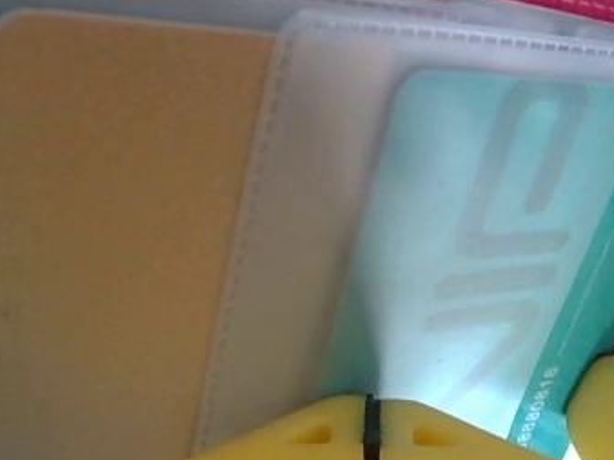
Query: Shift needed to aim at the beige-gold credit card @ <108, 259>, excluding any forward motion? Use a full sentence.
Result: To line the gripper up with the beige-gold credit card @ <108, 259>, it should move 1.0 inches left and 1.4 inches up.
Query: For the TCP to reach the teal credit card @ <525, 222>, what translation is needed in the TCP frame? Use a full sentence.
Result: Along the gripper's own axes, the teal credit card @ <525, 222> is offset from the fingertips by 0.8 inches right, 1.0 inches up and 0.4 inches forward.
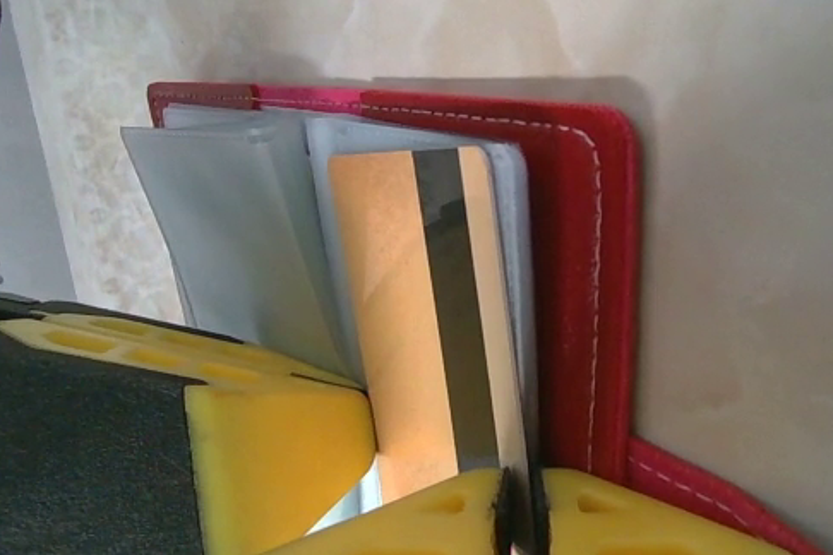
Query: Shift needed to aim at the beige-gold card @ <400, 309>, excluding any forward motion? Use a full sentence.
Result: To line the gripper up with the beige-gold card @ <400, 309>, it should move 0.8 inches left and 0.6 inches up.
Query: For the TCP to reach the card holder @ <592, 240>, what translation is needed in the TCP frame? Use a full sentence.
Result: Along the gripper's own axes, the card holder @ <592, 240> is offset from the fingertips by 0.3 inches right, 1.5 inches up and 0.2 inches forward.
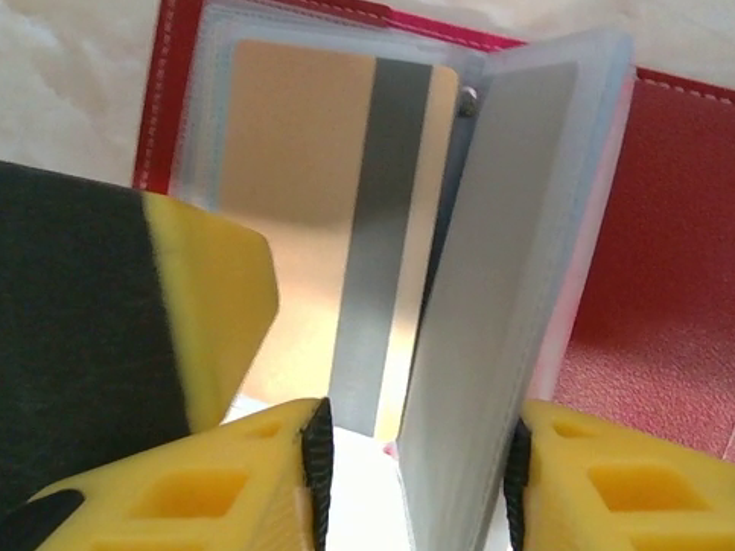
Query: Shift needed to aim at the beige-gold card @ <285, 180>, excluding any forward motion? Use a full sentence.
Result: To line the gripper up with the beige-gold card @ <285, 180>, it should move 1.2 inches left and 0.6 inches up.
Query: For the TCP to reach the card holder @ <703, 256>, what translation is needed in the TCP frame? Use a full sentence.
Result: Along the gripper's own axes, the card holder @ <703, 256> is offset from the fingertips by 2.4 inches right, 0.3 inches up and 1.6 inches forward.
